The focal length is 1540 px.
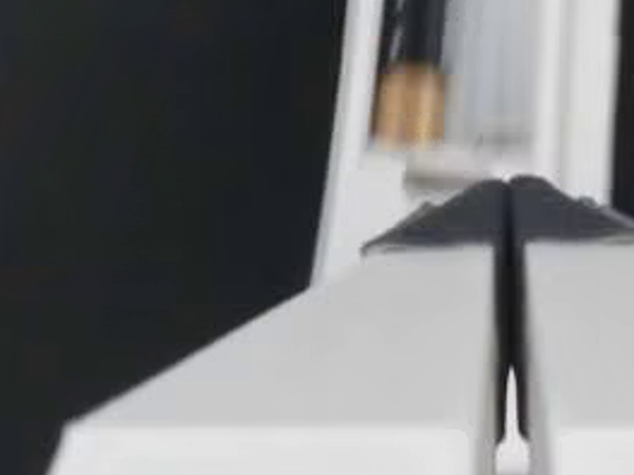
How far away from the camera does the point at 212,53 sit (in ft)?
1.053

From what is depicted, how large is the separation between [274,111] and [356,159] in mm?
33

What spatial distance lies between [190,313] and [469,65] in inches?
2.82

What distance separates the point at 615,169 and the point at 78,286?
108 mm

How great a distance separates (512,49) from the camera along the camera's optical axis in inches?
11.39

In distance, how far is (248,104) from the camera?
1.037 ft

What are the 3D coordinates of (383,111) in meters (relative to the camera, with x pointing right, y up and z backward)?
(0.012, 0.024, -0.287)

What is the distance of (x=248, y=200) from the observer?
0.309 metres

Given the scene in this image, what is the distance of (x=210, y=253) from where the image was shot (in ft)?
1.004

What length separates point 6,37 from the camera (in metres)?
0.327

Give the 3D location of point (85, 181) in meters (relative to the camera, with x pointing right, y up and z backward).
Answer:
(-0.046, 0.011, -0.314)

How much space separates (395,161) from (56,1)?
8.9cm

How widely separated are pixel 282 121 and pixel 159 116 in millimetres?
25

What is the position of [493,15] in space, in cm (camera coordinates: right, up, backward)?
(3.4, 4.3, -29.3)

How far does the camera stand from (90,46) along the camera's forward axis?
0.324 metres

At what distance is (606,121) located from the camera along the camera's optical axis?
11.86 inches

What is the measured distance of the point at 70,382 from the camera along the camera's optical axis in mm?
301

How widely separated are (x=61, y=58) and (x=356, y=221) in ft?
0.260
